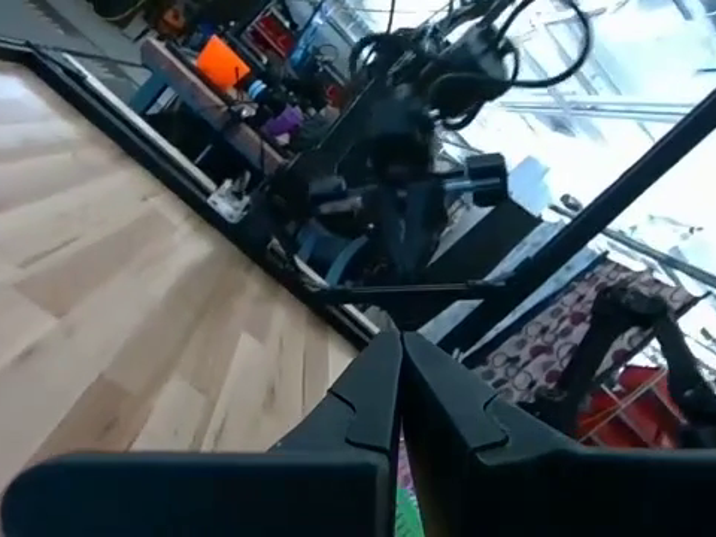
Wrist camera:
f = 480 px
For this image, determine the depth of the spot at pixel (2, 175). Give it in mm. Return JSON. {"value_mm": 411}
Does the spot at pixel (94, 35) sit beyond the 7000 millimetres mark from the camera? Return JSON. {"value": false}
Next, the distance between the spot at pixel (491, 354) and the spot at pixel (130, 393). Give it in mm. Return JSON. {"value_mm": 3369}
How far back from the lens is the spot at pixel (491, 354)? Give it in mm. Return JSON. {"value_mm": 3471}
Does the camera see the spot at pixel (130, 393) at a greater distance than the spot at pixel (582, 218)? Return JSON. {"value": false}
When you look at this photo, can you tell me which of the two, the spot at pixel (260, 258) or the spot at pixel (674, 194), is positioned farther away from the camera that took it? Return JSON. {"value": "spot at pixel (674, 194)"}
